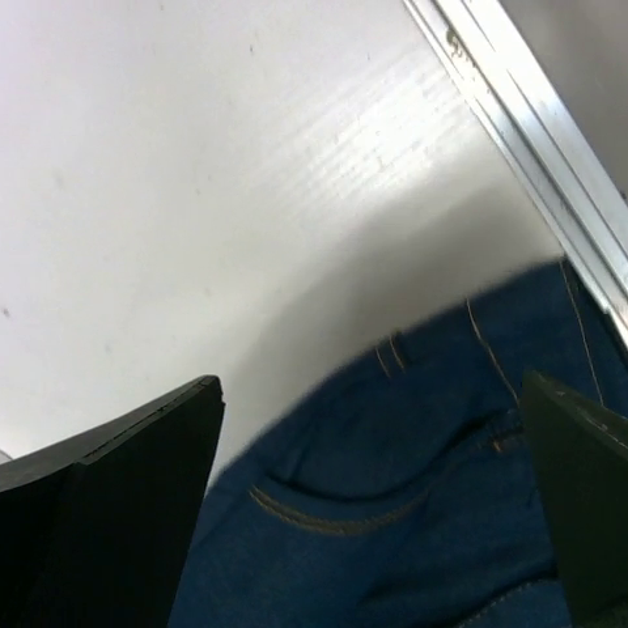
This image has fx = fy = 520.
Input: In this image, is the denim near (383, 506) less than 84 millimeters from the tips of the fingers? Answer yes or no.
Output: No.
